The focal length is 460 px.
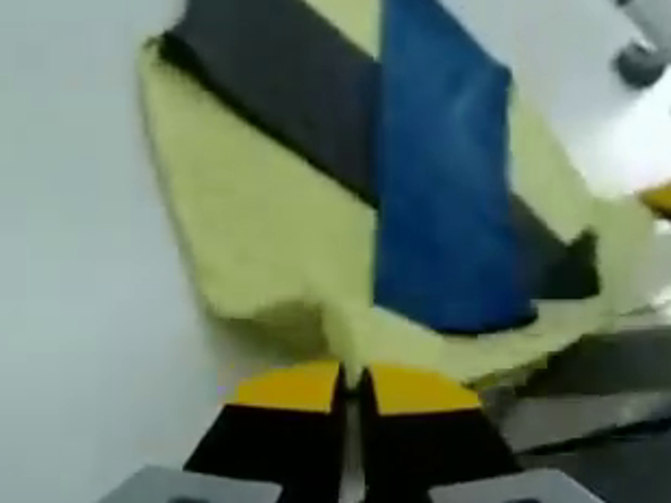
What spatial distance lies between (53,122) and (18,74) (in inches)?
1.50

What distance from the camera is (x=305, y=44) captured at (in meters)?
0.286

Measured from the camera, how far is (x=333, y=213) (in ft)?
0.756

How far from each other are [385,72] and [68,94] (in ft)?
0.709

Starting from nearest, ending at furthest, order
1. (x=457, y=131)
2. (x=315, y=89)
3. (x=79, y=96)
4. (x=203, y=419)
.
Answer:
(x=203, y=419), (x=79, y=96), (x=315, y=89), (x=457, y=131)

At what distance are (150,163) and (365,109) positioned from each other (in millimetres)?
145

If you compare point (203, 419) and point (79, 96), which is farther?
point (79, 96)

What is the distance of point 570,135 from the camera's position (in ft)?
1.419

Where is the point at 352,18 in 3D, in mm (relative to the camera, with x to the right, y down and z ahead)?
(13, -185, 335)

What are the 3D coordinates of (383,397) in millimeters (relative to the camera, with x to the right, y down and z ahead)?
(10, 32, 97)

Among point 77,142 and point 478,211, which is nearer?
point 77,142

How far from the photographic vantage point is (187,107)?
0.719 ft

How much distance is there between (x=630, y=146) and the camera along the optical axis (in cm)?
53.3

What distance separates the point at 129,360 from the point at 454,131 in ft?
0.855

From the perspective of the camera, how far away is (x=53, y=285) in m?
0.154

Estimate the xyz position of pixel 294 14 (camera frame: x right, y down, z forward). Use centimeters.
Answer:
(-3.1, -16.9, 29.9)

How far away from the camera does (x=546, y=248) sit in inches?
11.93

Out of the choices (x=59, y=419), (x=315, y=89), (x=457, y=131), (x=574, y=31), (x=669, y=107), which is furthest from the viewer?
(x=669, y=107)

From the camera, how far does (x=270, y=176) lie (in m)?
0.224

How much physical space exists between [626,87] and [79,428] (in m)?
0.927

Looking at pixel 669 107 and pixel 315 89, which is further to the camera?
pixel 669 107

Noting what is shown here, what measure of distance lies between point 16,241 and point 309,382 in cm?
13.2

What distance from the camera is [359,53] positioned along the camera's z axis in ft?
1.028
